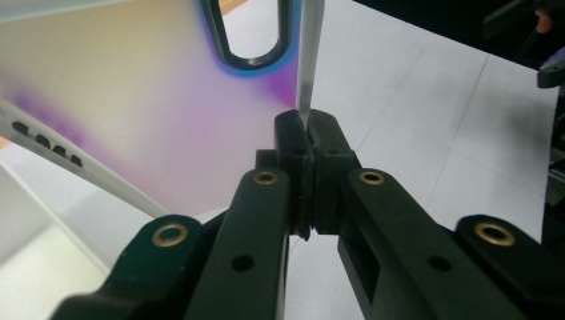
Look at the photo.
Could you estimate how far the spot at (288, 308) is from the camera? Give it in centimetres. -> 23.4 centimeters.
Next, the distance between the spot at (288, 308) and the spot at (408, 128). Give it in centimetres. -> 25.6 centimeters.
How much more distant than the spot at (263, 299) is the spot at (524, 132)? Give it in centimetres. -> 33.0 centimeters.
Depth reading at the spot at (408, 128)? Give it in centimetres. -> 36.3 centimeters.
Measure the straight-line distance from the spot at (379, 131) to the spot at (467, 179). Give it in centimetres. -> 11.1 centimeters.
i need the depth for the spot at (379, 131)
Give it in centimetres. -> 35.6 centimeters.
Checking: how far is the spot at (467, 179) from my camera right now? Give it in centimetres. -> 32.6 centimeters.
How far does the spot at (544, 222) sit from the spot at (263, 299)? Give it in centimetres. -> 39.7 centimeters.
